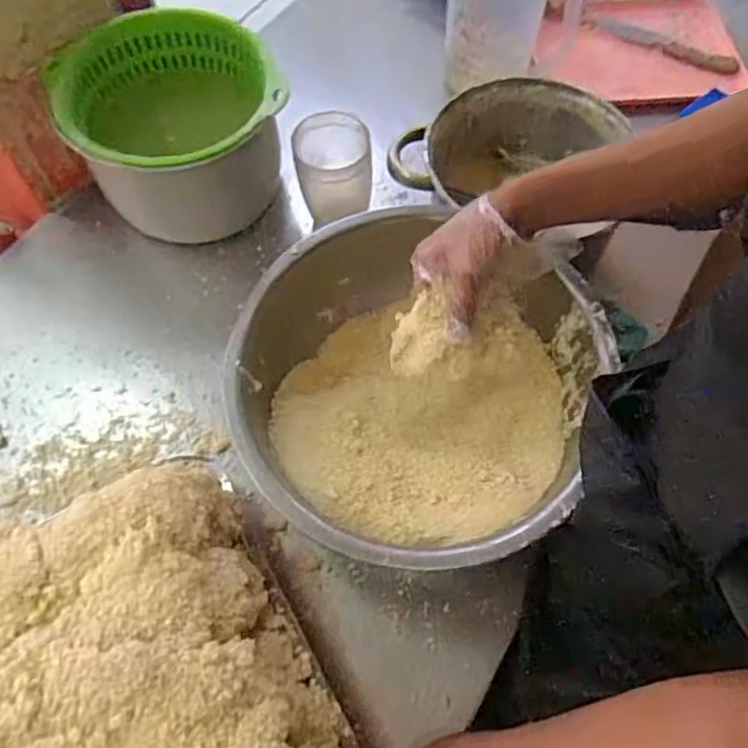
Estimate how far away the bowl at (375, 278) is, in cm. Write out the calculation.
Endpoints: (224, 367), (615, 367)
True span ≈ 37.3 cm
Span in the image = 615 - 224 = 391 px
Focal length ≈ 630 px
Depth = focal length * true span / span in the image = 630 * 37.3 / 391 = 60.1 cm
